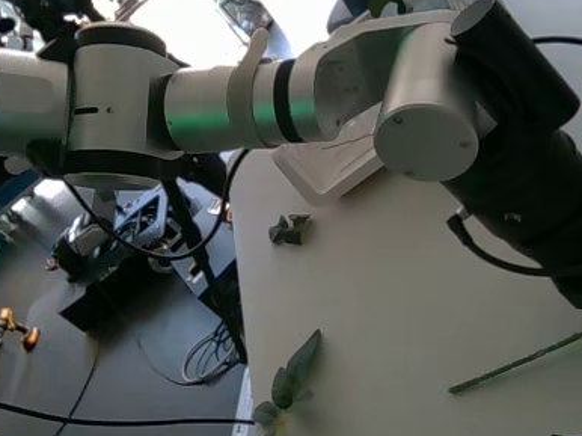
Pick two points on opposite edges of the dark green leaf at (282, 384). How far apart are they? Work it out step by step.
Physical size ~ 4.3 cm
Endpoints: (282, 368), (282, 408)
Size in pixels = 408 - 368 = 40 px
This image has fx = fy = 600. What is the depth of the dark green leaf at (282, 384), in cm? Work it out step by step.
Distance = focal length * physical size / size in pixels = 600 * 4.3 / 40 = 64.5 cm
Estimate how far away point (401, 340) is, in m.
0.616
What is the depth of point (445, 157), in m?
0.368
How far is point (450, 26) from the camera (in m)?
0.408
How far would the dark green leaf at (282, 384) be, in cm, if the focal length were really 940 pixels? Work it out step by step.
Distance = focal length * physical size / size in pixels = 940 * 4.3 / 40 = 101.0 cm
